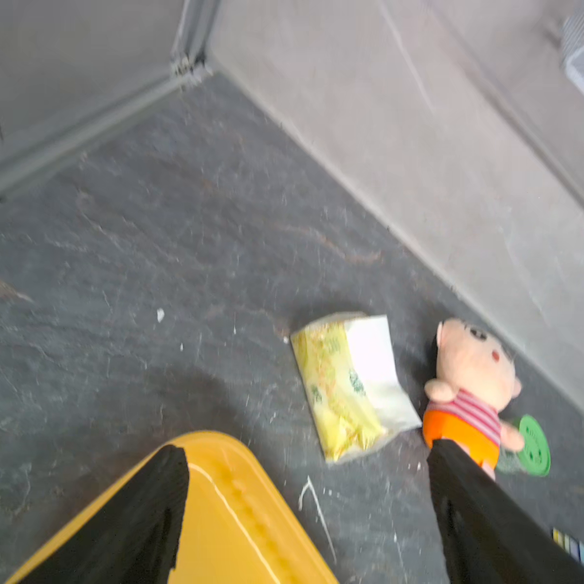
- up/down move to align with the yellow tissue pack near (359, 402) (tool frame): down by 16 centimeters
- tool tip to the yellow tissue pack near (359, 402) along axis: 17 centimeters
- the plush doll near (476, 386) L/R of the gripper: right
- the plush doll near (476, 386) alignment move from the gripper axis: right by 20 centimeters, down by 20 centimeters
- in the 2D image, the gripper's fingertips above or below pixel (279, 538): above
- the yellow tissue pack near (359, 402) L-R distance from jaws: right by 5 centimeters
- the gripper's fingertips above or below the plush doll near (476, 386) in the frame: below
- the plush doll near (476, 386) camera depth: 39 centimeters
